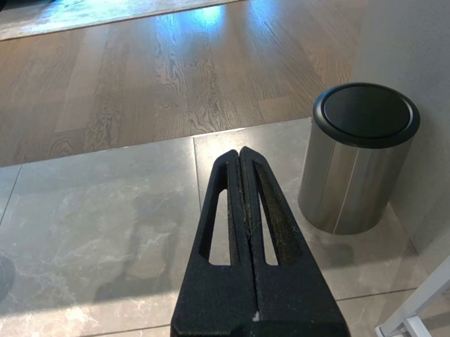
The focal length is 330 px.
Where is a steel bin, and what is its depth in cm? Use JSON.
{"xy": [359, 162], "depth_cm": 63.0}
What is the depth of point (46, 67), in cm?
146.1
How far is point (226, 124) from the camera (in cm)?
109.5
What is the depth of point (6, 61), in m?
1.54
